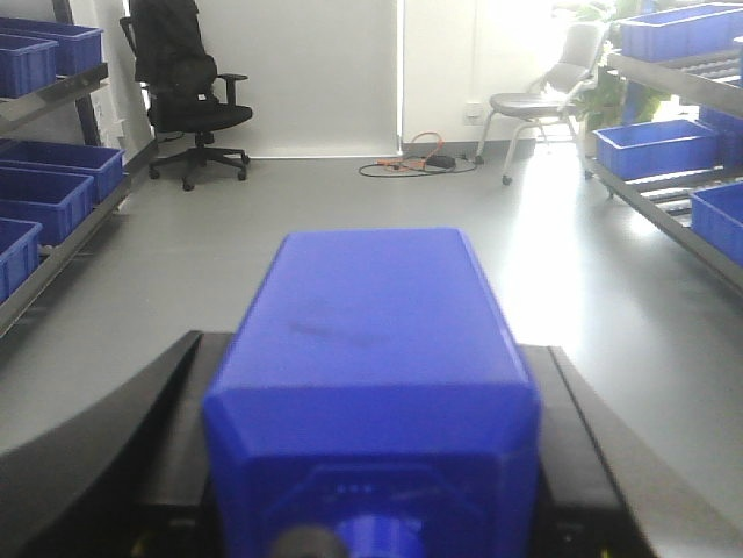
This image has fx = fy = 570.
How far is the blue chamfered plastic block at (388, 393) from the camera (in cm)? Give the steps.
True size: about 4.2 cm
Edge pixels: (207, 393), (538, 393)
Size in pixels = 538 - 207 = 331 px
Distance from the camera = focal length * true size / size in pixels = 570 * 4.2 / 331 = 7.2 cm
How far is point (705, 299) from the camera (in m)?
2.086
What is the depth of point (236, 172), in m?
3.362
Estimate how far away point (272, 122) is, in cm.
354.1
